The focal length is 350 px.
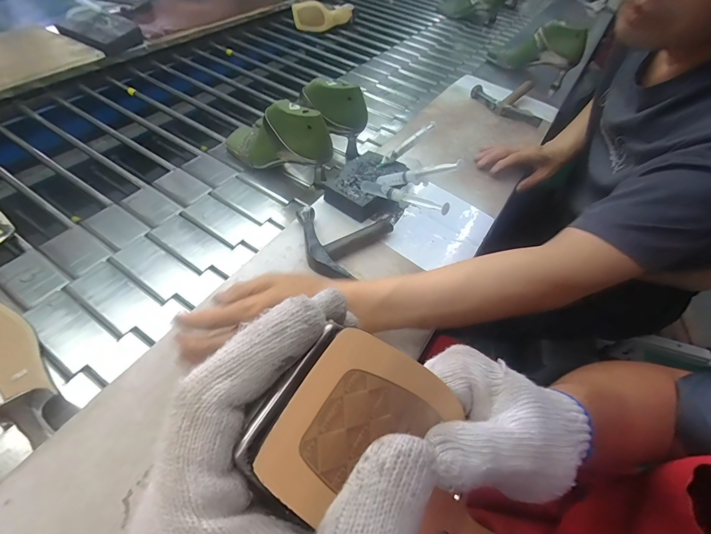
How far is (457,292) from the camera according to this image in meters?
0.34

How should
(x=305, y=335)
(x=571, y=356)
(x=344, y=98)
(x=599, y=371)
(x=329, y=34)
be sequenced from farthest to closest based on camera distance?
1. (x=329, y=34)
2. (x=571, y=356)
3. (x=344, y=98)
4. (x=599, y=371)
5. (x=305, y=335)

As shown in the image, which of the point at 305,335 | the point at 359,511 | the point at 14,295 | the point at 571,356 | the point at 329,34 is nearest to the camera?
the point at 359,511

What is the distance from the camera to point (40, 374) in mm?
398

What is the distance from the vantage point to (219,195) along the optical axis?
2.021 ft

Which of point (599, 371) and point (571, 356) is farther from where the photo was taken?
point (571, 356)

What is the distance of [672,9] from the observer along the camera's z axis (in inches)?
12.81

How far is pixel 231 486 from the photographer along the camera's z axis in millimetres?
115

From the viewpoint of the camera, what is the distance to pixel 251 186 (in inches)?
25.18

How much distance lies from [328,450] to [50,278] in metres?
0.54

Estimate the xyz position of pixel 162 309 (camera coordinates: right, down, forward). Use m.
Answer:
(-0.262, 0.057, 0.469)

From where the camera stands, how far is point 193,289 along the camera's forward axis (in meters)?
0.49

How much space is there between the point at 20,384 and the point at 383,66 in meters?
1.08

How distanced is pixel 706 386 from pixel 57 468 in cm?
57.8

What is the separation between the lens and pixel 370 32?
1209 mm

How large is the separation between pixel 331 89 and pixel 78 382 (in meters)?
0.58

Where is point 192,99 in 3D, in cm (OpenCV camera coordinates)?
(-38.4, -39.5, 81.4)

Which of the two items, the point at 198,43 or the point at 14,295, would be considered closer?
the point at 14,295

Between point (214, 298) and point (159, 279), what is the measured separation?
201mm

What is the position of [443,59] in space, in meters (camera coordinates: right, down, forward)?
(0.280, -0.659, 1.101)

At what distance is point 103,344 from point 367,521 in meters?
0.46

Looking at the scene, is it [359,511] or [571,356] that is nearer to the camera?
[359,511]

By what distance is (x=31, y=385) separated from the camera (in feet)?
1.27
